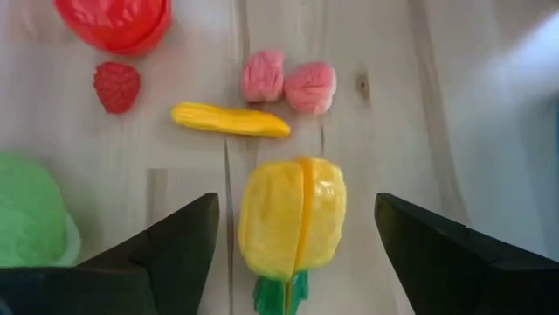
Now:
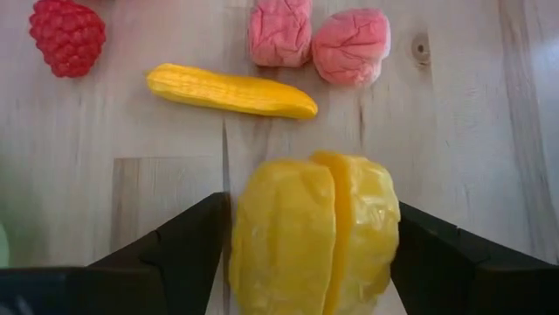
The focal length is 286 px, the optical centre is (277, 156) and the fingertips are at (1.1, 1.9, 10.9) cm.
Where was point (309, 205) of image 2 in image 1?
[288, 186]
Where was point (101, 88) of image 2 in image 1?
[137, 120]
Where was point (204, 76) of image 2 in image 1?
[211, 110]
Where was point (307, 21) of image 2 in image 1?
[280, 71]
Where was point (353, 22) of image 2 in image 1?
[309, 72]
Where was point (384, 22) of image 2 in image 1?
[330, 71]
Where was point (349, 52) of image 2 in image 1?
[308, 92]
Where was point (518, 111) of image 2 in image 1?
[432, 124]
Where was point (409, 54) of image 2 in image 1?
[354, 89]
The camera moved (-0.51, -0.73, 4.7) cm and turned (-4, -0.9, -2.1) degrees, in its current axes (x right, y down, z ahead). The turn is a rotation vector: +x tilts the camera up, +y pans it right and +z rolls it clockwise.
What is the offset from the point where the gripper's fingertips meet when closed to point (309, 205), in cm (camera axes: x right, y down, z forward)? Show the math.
Match in image 1: (288, 186)
Lens distortion: small
Corrected for the turn = (288, 186) rotated by (4, 0.9, 2.1) degrees = (292, 166)
Parallax in y = 166 − 205 = -39 px
Pixels from centre = 166 − 156 = 10 px
Depth = (focal length × move down − pixels from centre × move ahead) / parallax = (286 × (-0.73) − 10 × 4.7) / (-39) = (-208.78 − 47) / (-39) = -255.78 / (-39) = 6.6 cm
Right of the camera = (x − centre x) × depth / focal length = (309 − 277) × 6.6 / 286 = 0.7 cm
Down from the camera = (y − centre y) × depth / focal length = (205 − 156) × 6.6 / 286 = 1.1 cm
Offset = (right, down, depth) − fingertips = (0.7, 1.1, 6.6) − (1.1, 1.9, 10.9) = (-0.4, -0.8, -4.3) cm
If I closed now, would that point be between the fingertips? no
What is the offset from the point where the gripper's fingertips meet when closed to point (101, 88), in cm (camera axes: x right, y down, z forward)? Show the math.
Match in image 1: (137, 120)
Lens distortion: small
Corrected for the turn = (137, 120) rotated by (4, 0.9, 2.1) degrees = (143, 95)
Parallax in x = 143 − 101 = 42 px
Pixels from centre = 143 − 277 = -134 px
Depth = (focal length × move right − pixels from centre × move ahead) / parallax = (286 × (-0.51) − (-134) × 4.7) / 42 = (-145.86 − (-629.8)) / 42 = 483.94 / 42 = 11.5 cm
Right of the camera = (x − centre x) × depth / focal length = (101 − 277) × 11.5 / 286 = -7.1 cm
Down from the camera = (y − centre y) × depth / focal length = (88 − 156) × 11.5 / 286 = -2.7 cm
Offset = (right, down, depth) − fingertips = (-7.1, -2.7, 11.5) − (1.1, 1.9, 10.9) = (-8.2, -4.6, 0.6) cm
If I closed now, would that point be between the fingertips? no
